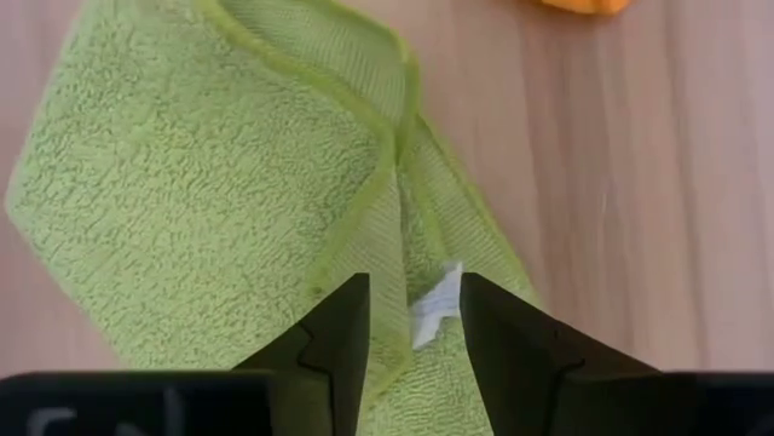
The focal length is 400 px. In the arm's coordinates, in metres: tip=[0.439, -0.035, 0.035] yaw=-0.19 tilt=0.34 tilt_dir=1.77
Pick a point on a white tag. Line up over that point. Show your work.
White tag: pixel (437, 307)
Spot straight below the gripper: (426, 269)
Gap right in the image ≈ 0.005 m
Gap up in the image ≈ -0.013 m
Image right, in the arm's axes = (cos(yaw), sin(yaw)) = (cos(-0.19), sin(-0.19)) = (0.982, -0.189)
Image up, in the arm's axes = (-sin(yaw), cos(yaw)) = (0.189, 0.982)
Move = gap right × image right + gap up × image up = 0.005 × (0.982, -0.189) + (-0.013) × (0.189, 0.982) = (0.002, -0.014) m
Target = tip + move = (0.439, -0.035) + (0.002, -0.014) = (0.441, -0.049) m
Distance to move = √(0.002² + (-0.014)²) = 0.014 m
Lined up before moving (within 0.02 m)? 0.014 < 0.02, so yes
